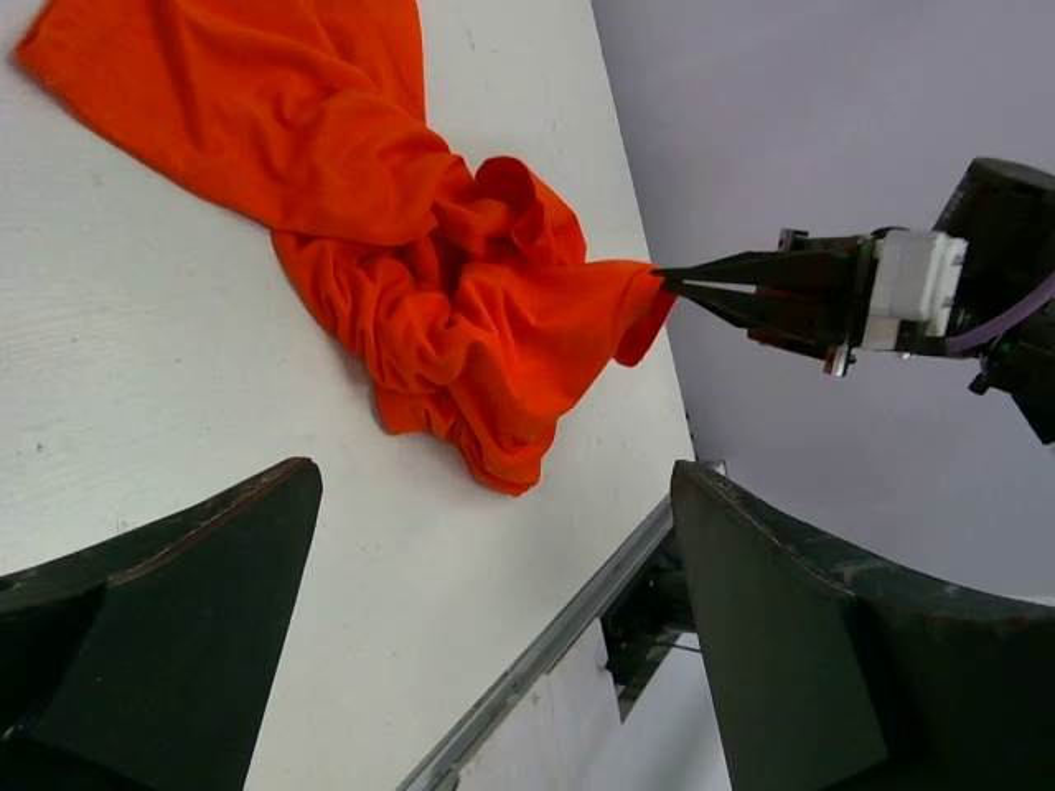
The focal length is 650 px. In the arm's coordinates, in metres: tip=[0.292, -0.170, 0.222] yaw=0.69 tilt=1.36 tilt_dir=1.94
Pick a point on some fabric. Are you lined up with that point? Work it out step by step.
Fabric: pixel (449, 276)
Where the gripper would land if it went straight down: (97, 527)
Offset right in the picture ~ 0.164 m
Offset up in the picture ~ 0.176 m
Picture right, in the arm's axes = (cos(yaw), sin(yaw)) = (cos(0.69), sin(0.69)) = (0.771, 0.637)
Picture up, in the arm's axes = (-sin(yaw), cos(yaw)) = (-0.637, 0.771)
Move = offset right * picture right + offset up * picture up = 0.164 * (0.771, 0.637) + 0.176 * (-0.637, 0.771) = (0.014, 0.240) m
New position = tip + move = (0.292, -0.170) + (0.014, 0.240) = (0.306, 0.070) m
Distance to move = sqrt(0.014**2 + 0.240**2) = 0.240 m
Lined up (within 0.02 m)? 0.240 >= 0.02, so no
